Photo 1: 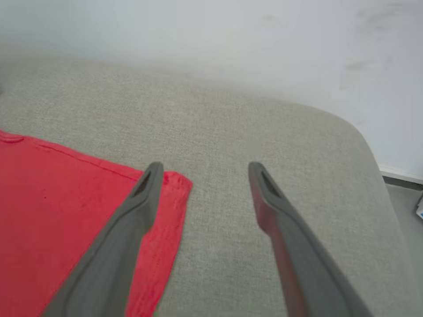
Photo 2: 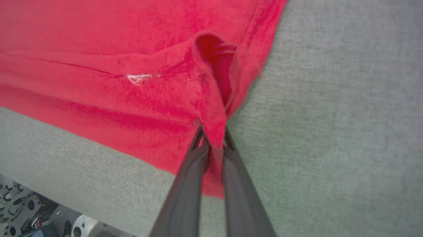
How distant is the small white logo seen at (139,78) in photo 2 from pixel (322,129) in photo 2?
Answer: 12.5 centimetres
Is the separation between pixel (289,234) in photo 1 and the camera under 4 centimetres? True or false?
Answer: false
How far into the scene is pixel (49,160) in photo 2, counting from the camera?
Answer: 14.2 centimetres
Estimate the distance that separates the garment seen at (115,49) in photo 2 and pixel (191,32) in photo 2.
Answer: 6.0 centimetres
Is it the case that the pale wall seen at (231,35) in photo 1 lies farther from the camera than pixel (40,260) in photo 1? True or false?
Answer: true
